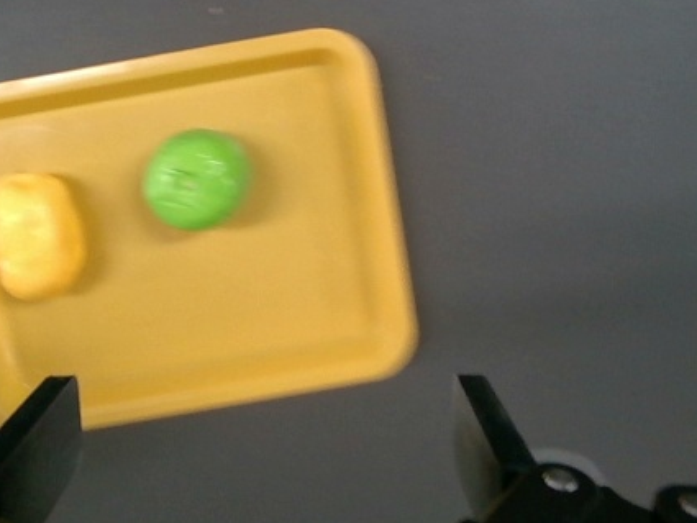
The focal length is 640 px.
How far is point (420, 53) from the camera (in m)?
0.486
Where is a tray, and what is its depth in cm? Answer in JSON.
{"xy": [309, 320], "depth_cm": 49.9}
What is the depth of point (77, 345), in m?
0.495
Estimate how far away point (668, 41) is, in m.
0.492
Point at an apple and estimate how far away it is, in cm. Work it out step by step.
Position in the image: (197, 181)
Opposite edges: (143, 180), (250, 180)
Size in pixels = 250 - 143 = 107 px
Real size ≈ 7.2 cm
Distance = focal length × real size / size in pixels = 640 × 7.2 / 107 = 43.1 cm
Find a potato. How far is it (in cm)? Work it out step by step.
Position in the image: (33, 233)
Opposite edges: (14, 173), (56, 294)
Size in pixels = √((56 - 14)² + (294 - 173)²) = 128 px
Real size ≈ 9.0 cm
Distance = focal length × real size / size in pixels = 640 × 9.0 / 128 = 45.0 cm
